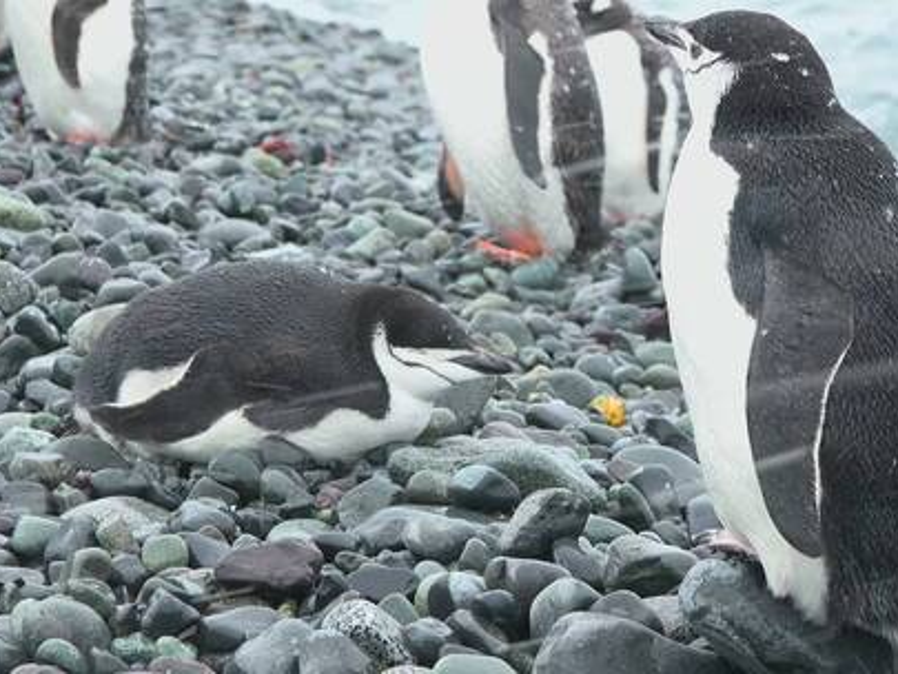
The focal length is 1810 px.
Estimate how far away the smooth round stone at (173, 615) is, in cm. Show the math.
Endpoints: (149, 598), (196, 625)
Real size: about 10.6 cm
Size in pixels = sqrt((196 - 149)^2 + (625 - 598)^2) = 54 px
Distance = focal length * real size / size in pixels = 1810 * 10.6 / 54 = 355.3 cm
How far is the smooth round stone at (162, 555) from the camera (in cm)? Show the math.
Endpoints: (140, 553), (190, 553)
Real size: about 10.6 cm
Size in pixels = 190 - 140 = 50 px
Distance = focal length * real size / size in pixels = 1810 * 10.6 / 50 = 383.7 cm
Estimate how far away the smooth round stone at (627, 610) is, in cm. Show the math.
Endpoints: (590, 608), (664, 632)
Real size: about 15.9 cm
Size in pixels = sqrt((664 - 590)^2 + (632 - 608)^2) = 78 px
Distance = focal length * real size / size in pixels = 1810 * 15.9 / 78 = 369.0 cm
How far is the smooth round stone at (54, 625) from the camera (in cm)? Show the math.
Endpoints: (9, 626), (107, 623)
Real size: about 18.1 cm
Size in pixels = sqrt((107 - 9)^2 + (626 - 623)^2) = 98 px
Distance = focal length * real size / size in pixels = 1810 * 18.1 / 98 = 334.3 cm
